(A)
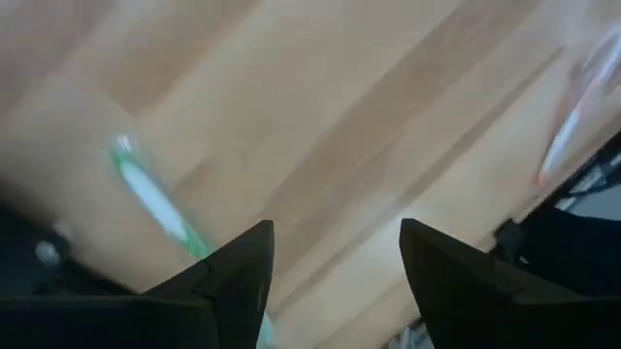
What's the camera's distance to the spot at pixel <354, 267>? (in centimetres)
28.2cm

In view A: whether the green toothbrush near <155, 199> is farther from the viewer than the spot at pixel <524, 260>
no

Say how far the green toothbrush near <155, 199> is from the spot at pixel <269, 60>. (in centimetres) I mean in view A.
11.6cm

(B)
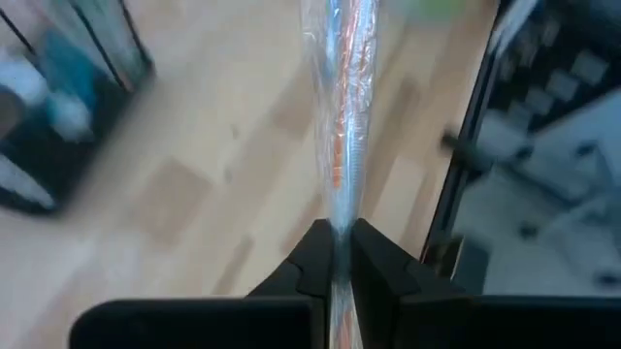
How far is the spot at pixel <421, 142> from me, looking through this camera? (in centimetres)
32.6cm

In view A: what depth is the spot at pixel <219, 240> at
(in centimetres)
22.9cm

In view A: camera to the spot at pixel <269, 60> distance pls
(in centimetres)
19.5cm

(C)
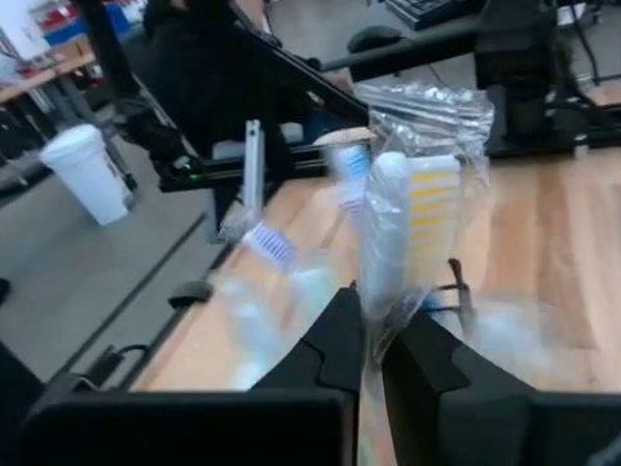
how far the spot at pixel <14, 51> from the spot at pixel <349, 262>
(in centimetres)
344.9cm

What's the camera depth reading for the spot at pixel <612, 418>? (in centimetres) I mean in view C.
3.3cm

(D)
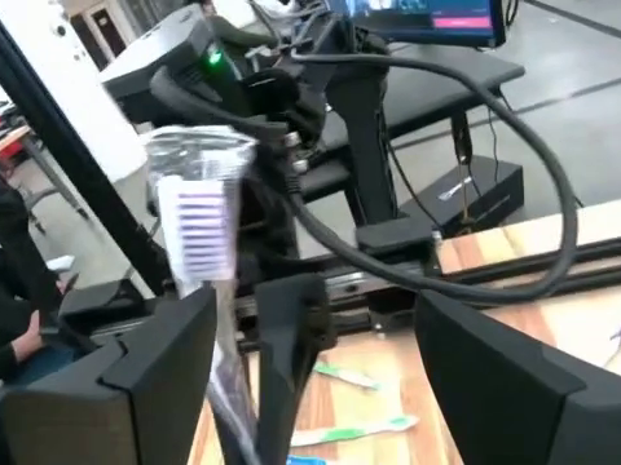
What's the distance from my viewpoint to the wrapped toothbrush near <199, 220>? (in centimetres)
10.8cm

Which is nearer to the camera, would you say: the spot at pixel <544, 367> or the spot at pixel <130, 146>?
the spot at pixel <544, 367>

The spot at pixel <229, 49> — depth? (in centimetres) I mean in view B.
31.3cm

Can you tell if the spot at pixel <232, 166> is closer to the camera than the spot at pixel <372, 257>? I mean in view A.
yes

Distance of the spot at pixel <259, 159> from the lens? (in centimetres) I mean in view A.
21.7cm

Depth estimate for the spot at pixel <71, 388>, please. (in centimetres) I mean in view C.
37.5cm

